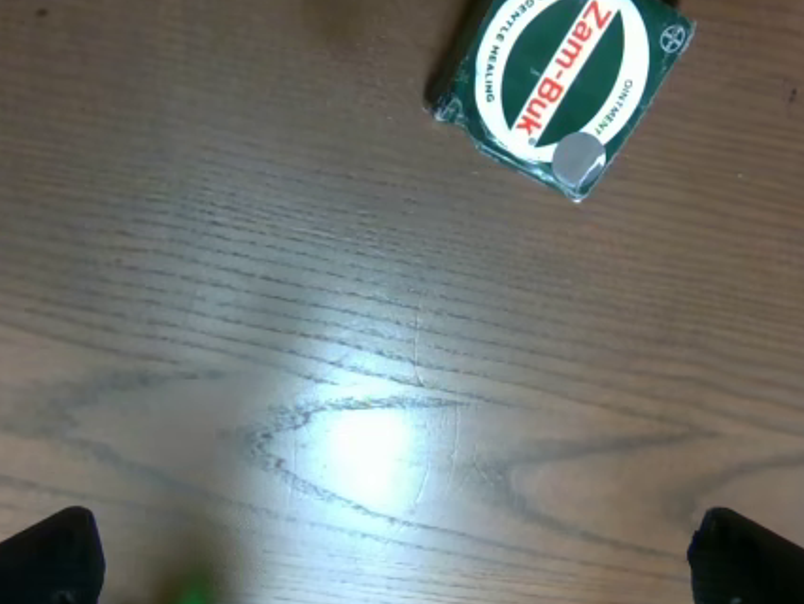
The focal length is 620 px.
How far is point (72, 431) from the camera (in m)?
0.273
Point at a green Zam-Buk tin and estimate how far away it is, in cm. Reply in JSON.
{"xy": [569, 51], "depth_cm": 18.7}
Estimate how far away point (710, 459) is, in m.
0.290
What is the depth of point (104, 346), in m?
0.255
